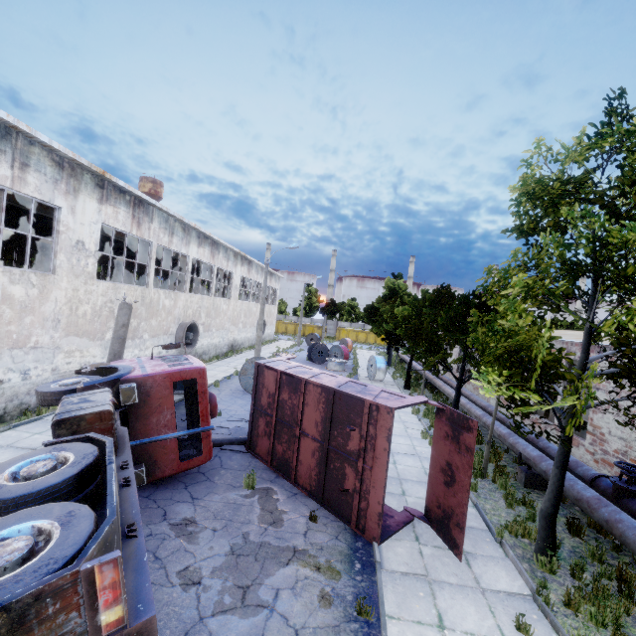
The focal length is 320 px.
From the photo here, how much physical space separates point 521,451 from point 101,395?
12478mm

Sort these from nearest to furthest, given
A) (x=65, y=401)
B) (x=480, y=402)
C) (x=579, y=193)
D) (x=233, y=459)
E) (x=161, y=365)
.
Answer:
(x=65, y=401), (x=579, y=193), (x=161, y=365), (x=233, y=459), (x=480, y=402)

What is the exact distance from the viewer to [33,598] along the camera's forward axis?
232 cm

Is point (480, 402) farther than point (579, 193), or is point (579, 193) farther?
point (480, 402)

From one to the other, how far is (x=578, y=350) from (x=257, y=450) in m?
13.6

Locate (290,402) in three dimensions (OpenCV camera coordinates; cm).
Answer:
(-81, 253, 946)

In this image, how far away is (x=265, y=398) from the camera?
10.4m

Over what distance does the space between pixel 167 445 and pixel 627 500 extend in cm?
1177

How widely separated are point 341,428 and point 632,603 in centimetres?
619

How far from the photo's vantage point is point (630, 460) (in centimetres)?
1049

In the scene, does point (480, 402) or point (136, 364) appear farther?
point (480, 402)

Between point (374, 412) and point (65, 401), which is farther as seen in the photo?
point (374, 412)

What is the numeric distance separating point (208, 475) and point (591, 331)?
33.9 ft

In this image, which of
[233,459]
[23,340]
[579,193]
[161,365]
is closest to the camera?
[579,193]

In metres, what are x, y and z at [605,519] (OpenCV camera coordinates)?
(6.57, 4.60, 7.26)

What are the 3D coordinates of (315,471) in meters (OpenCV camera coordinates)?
(-0.07, 4.12, 8.53)

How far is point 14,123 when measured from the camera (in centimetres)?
1003

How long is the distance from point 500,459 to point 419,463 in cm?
377

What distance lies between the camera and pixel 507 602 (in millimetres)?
5984

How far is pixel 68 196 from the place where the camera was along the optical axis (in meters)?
12.6

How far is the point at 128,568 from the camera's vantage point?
3.27 m

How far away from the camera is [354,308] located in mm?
70562

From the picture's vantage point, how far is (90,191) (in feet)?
44.6
